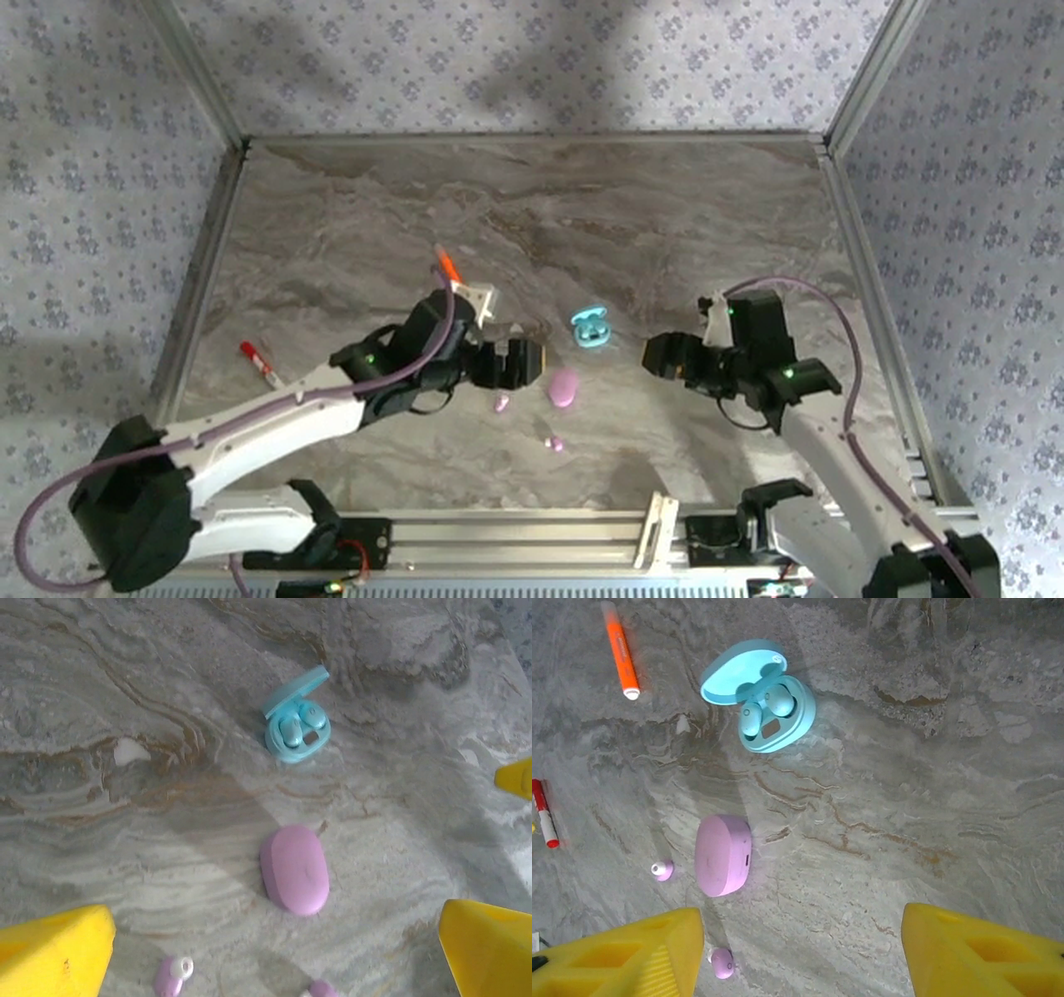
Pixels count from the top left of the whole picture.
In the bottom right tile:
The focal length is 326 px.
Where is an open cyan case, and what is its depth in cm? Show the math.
Position in the image: (781, 731)
Edge pixels: (724, 652), (797, 739)
Size in the image = √((797 - 724)² + (739 - 652)²) = 114 px
Physical size ≈ 6.5 cm
Depth = focal length × physical size / size in the image = 326 × 6.5 / 114 = 18.6 cm
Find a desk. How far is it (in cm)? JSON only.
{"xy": [931, 764], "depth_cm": 16.3}
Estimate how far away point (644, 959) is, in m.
0.063
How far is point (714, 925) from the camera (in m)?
0.268
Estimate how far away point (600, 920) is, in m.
0.410
